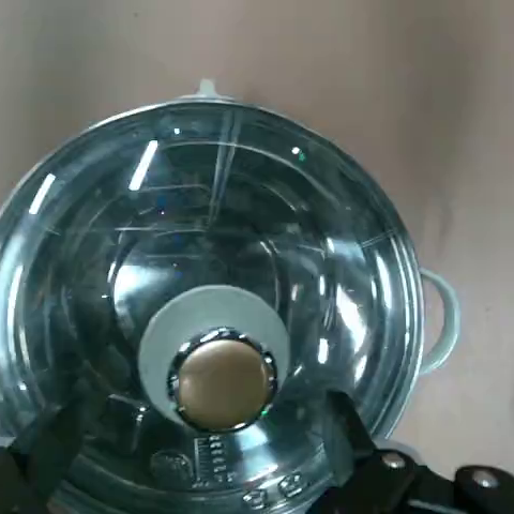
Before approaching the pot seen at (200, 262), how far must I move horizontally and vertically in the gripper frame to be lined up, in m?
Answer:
left by 0.008 m / up by 0.041 m
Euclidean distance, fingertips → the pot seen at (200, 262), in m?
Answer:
approx. 0.089 m
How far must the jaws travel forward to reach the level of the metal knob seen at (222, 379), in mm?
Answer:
approx. 7 mm
